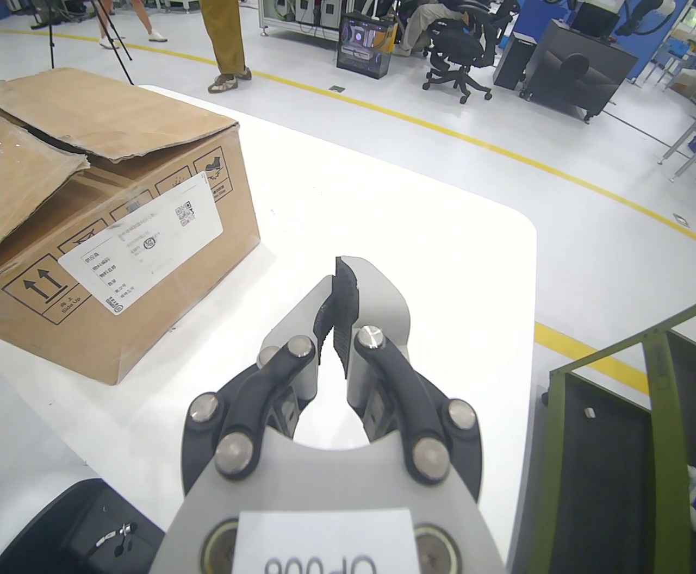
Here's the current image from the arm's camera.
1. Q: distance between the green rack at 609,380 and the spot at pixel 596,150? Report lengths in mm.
My estimate is 2355 mm.
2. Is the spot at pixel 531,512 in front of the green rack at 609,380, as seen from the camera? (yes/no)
Yes.
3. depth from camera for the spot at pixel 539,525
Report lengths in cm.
Around 59 cm.
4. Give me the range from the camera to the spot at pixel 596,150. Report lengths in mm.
Roughly 2162 mm from the viewpoint.
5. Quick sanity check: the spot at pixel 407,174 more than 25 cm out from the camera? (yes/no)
Yes.
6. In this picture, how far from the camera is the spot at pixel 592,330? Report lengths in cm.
Around 108 cm.
